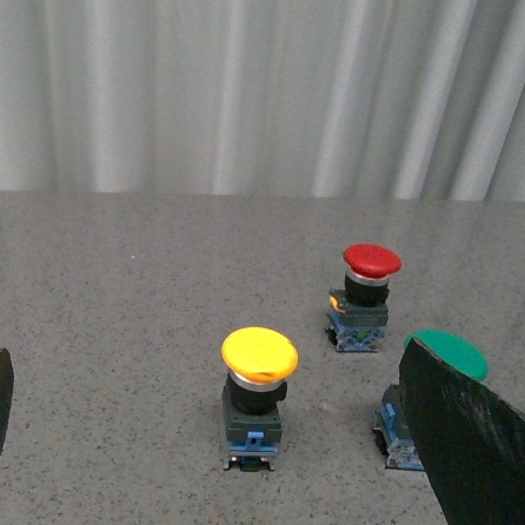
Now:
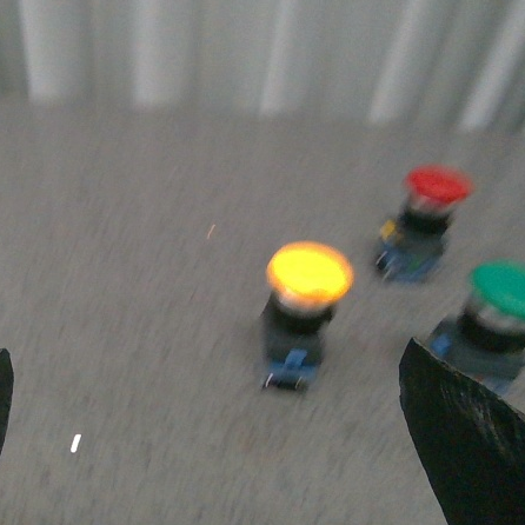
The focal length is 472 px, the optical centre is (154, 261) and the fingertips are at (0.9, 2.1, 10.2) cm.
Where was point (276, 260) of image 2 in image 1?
[228, 344]
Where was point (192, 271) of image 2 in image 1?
[154, 356]
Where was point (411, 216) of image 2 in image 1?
[351, 290]
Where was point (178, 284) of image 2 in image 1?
[141, 370]
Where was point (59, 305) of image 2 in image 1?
[26, 398]
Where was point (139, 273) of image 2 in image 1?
[103, 361]
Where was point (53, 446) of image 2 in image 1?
out of view
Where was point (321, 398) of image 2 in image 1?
[284, 477]
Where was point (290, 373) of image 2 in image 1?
[251, 455]
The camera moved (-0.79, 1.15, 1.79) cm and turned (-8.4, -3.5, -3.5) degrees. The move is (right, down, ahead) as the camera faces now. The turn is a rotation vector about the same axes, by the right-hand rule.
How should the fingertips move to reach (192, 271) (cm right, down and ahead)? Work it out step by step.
Same point in image 1: (154, 356)
Lens distortion: small
With the camera's turn undone = (154, 356) rotated by (8.4, 3.5, 3.5) degrees = (179, 286)
Parallax in y = 286 - 271 = 15 px
Pixels from centre = 286 - 261 = 25 px
Depth = (focal length * move down - pixels from centre * move ahead) / parallax = (472 * 1.15 - 25 * 1.79) / 15 = (542.8 - 44.75) / 15 = 498.05 / 15 = 33.2 cm
Right of the camera = (x - centre x) * depth / focal length = (192 - 154) * 33.2 / 472 = 2.7 cm
Down from the camera = (y - centre y) * depth / focal length = (271 - 261) * 33.2 / 472 = 0.7 cm
Offset = (right, down, depth) - fingertips = (2.7, 0.7, 33.2) - (0.9, 2.1, 10.2) = (1.8, -1.4, 23.0) cm
Between the fingers? no
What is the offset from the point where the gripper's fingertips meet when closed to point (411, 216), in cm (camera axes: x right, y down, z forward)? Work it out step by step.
Same point in image 1: (351, 290)
Lens distortion: small
With the camera's turn undone = (351, 290) rotated by (8.4, 3.5, 3.5) degrees = (386, 234)
Parallax in x = 386 - 411 = -25 px
Pixels from centre = 386 - 154 = 232 px
Depth = (focal length * move right - pixels from centre * move ahead) / parallax = (472 * (-0.79) - 232 * 1.79) / (-25) = (-372.88 - 415.28) / (-25) = -788.16 / (-25) = 31.5 cm
Right of the camera ≈ 17.3 cm
Down from the camera ≈ -3.1 cm
Offset = (right, down, depth) - fingertips = (17.3, -3.1, 31.5) - (0.9, 2.1, 10.2) = (16.4, -5.2, 21.3) cm
Between the fingers? no
